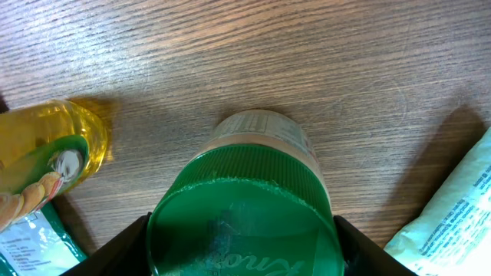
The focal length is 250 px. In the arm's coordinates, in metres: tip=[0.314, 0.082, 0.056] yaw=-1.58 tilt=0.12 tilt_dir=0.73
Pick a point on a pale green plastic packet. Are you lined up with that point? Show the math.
Pale green plastic packet: pixel (40, 251)
Going straight down, the gripper lands at: (242, 228)
Error right in the picture ≈ -0.162 m
Error up in the picture ≈ -0.083 m
Picture right, in the arm's axes = (cos(yaw), sin(yaw)) = (cos(-1.58), sin(-1.58)) = (-0.009, -1.000)
Picture up, in the arm's axes = (-sin(yaw), cos(yaw)) = (1.000, -0.009)
Move = error right * picture right + error up * picture up = -0.162 * (-0.009, -1.000) + (-0.083) * (1.000, -0.009) = (-0.082, 0.163) m
Target = tip + move = (0.314, 0.082) + (-0.082, 0.163) = (0.232, 0.245) m
Distance to move = sqrt((-0.082)^2 + 0.163^2) = 0.182 m
Lined up (within 0.02 m)? 0.182 >= 0.02, so no
